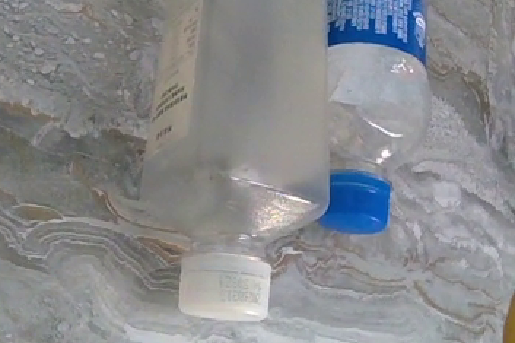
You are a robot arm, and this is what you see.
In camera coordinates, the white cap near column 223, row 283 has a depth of 18.0 centimetres.
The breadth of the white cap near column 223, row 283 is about 2.9 centimetres.
